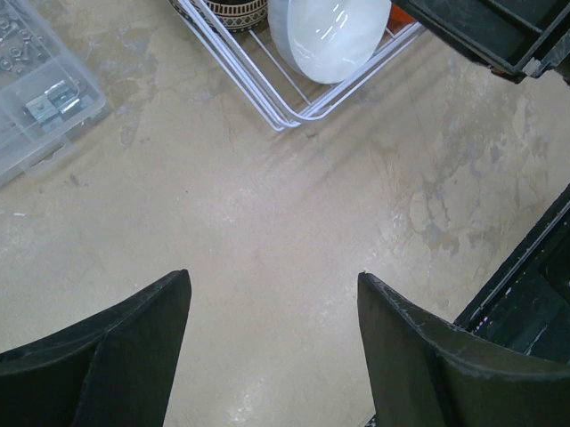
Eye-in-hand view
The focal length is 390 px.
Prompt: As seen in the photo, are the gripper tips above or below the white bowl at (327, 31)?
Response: Below.

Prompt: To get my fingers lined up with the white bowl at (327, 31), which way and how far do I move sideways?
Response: 1.5 inches right.

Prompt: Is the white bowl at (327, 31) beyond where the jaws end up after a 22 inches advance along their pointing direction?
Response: No.

